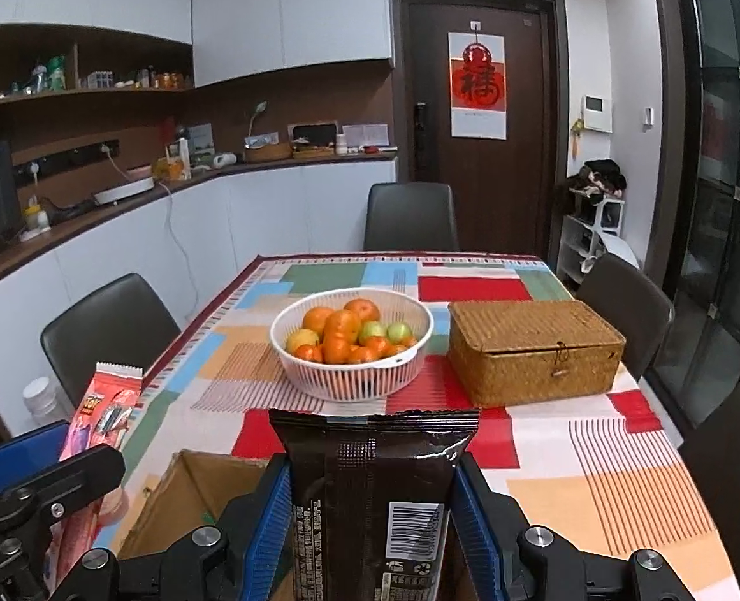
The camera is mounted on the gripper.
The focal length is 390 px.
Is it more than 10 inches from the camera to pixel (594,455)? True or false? true
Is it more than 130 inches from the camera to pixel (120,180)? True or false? false
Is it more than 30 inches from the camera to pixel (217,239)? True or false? true
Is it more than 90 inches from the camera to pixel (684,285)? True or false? false
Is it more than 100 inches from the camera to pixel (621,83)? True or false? false
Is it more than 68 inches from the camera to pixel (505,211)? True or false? true
